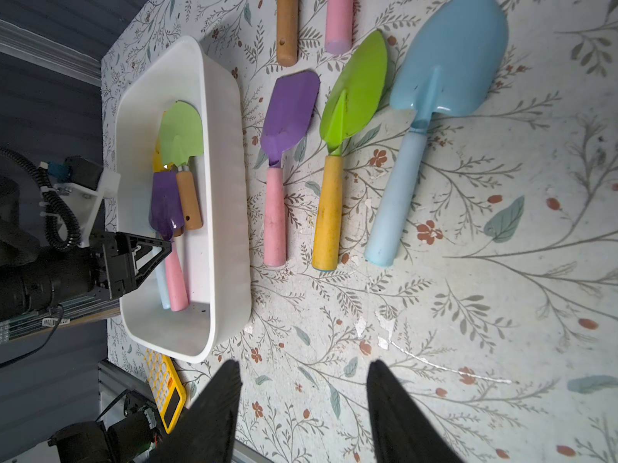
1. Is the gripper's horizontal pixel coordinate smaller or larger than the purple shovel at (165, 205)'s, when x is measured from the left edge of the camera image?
larger
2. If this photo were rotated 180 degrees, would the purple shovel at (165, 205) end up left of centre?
no
